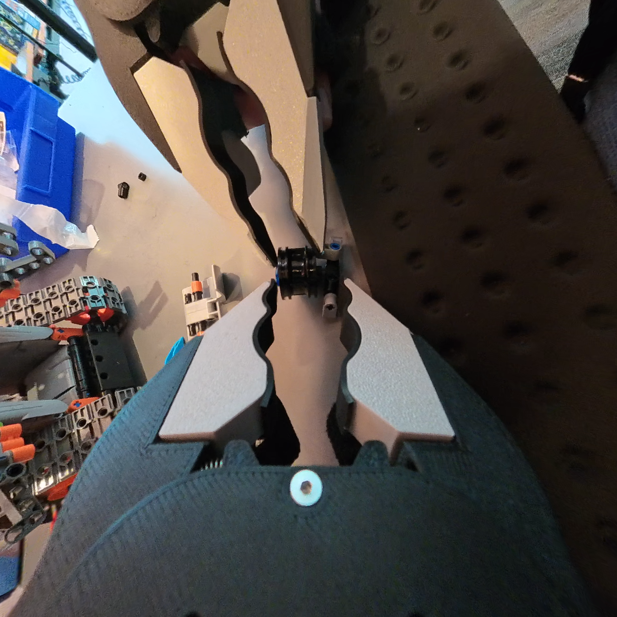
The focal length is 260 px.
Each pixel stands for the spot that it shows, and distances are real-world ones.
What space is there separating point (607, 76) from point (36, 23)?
3.43m

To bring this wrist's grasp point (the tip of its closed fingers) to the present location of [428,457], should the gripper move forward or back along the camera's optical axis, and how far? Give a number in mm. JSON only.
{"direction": "back", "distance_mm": 94}

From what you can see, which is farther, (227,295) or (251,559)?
(227,295)

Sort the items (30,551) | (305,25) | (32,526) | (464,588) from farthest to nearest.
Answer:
1. (30,551)
2. (32,526)
3. (305,25)
4. (464,588)

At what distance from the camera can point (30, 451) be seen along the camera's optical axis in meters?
0.13

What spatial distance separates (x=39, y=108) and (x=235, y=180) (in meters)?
0.39

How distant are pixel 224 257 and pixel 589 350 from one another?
0.21 m

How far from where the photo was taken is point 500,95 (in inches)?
4.49

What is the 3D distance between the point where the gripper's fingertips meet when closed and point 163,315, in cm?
14.9

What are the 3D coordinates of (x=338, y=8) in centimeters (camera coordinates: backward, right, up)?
(-15.9, 1.8, 18.4)

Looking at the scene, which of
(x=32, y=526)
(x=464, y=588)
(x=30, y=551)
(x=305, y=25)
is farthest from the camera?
(x=30, y=551)

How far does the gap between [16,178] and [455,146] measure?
0.43m

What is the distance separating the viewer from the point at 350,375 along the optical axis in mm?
77

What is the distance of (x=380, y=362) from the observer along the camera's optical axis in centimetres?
8.2

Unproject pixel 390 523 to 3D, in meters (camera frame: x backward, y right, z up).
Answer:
(-0.045, 0.014, -0.037)

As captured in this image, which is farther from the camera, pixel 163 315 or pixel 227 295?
pixel 163 315

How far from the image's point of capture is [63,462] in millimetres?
158

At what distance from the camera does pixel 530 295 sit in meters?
0.10

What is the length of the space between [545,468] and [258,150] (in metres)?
0.24

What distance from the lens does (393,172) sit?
0.429 feet

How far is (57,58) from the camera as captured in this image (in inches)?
77.09

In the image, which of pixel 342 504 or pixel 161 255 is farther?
pixel 161 255

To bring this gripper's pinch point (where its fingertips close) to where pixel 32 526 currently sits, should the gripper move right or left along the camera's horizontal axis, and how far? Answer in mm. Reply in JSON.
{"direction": "left", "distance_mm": 132}

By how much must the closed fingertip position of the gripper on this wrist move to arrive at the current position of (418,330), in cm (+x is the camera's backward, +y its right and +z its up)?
(3.6, 4.9, -2.5)

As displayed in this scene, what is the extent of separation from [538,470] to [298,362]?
0.12 meters

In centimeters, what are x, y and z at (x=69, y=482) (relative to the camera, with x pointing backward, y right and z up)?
(-19.6, -18.0, -13.2)

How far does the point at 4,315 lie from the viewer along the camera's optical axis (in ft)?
0.66
